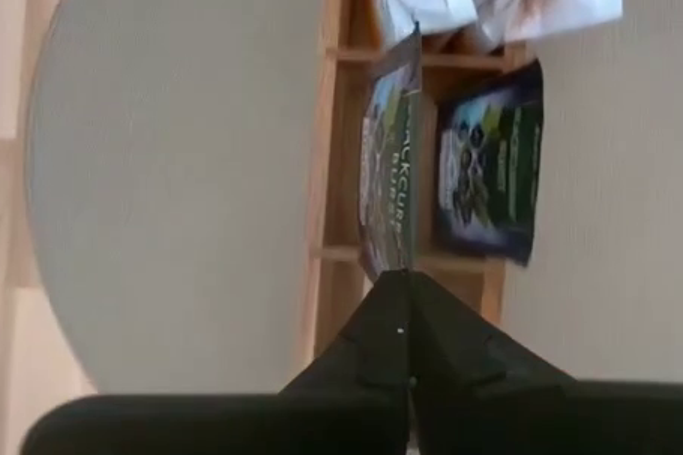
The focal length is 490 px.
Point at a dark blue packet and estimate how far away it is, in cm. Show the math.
Location: (491, 162)
Opposite edges: (480, 254), (494, 80)
Apparent span = sqrt((494 - 480)^2 + (254 - 80)^2) = 175 px
Real span ≈ 6.4 cm
Depth = focal length * real span / apparent span = 490 * 6.4 / 175 = 17.9 cm
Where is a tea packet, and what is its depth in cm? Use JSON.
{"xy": [389, 162], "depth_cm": 12.0}
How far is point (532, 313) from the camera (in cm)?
23.2
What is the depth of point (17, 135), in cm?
25.7
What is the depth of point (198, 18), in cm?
24.5
